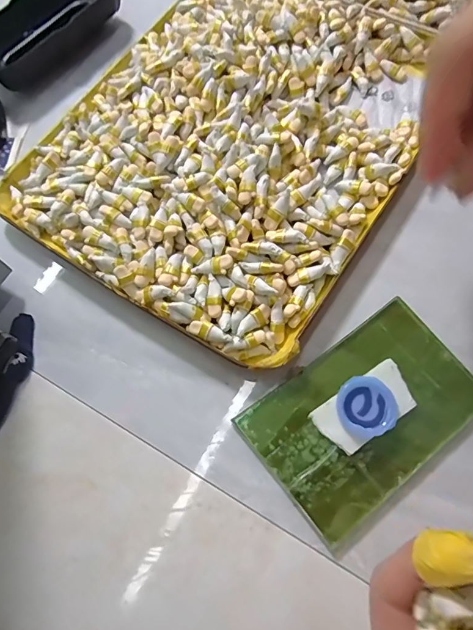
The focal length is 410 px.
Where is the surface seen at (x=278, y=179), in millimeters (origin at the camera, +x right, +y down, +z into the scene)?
(24, -78, 239)

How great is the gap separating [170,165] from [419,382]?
0.175 metres

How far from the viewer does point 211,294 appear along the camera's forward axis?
0.690 ft

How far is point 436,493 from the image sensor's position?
0.604 feet

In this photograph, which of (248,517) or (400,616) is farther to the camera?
(248,517)

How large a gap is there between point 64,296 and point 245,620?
18.3cm

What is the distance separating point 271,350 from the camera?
209 millimetres

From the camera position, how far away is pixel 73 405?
0.688ft

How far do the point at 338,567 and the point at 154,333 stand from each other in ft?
0.458

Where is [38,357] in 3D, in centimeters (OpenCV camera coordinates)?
(-10.7, 2.3, 22.0)

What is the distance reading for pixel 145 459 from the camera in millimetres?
200

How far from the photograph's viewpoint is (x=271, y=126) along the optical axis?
242 mm

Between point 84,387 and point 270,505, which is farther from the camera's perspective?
point 84,387

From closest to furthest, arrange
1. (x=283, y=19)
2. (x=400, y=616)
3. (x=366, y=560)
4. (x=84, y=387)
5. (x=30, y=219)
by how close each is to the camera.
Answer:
1. (x=400, y=616)
2. (x=366, y=560)
3. (x=84, y=387)
4. (x=30, y=219)
5. (x=283, y=19)

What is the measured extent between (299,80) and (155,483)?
0.803 ft

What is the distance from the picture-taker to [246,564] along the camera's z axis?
18.0cm

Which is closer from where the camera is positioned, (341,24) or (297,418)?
(297,418)

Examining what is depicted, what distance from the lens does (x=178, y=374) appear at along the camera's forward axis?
21.3cm

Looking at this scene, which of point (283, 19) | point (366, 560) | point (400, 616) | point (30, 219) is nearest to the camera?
point (400, 616)

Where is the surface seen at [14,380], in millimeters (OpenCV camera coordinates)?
(-116, 35, 213)

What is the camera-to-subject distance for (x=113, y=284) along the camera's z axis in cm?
21.9

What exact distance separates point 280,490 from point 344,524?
0.031 m

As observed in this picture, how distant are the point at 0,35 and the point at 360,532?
0.371m
